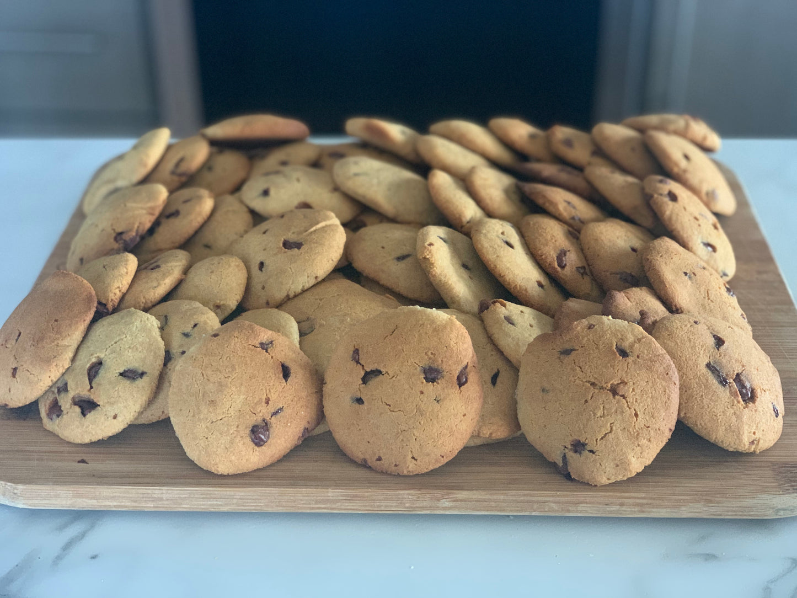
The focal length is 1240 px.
Please tell me whether the surface at (773, 323) or the round cookie at (403, 391) is farther from the camera.
The surface at (773, 323).
What depth would a depth sensor at the camera report for the surface at (2, 397)?
55.2 cm.
Checking: how far is the round cookie at (403, 391) from the cracked cookie at (597, 399)?
8.1 cm.
Judge whether the cracked cookie at (597, 399) lies more than 40 cm away from the camera. Reply YES or NO.
YES.
Please tell me the depth of the surface at (567, 503) as seen from the camera.
51.6 cm.
Give the 3D distance separating the surface at (2, 397) and the surface at (567, 503).
25.3 cm.
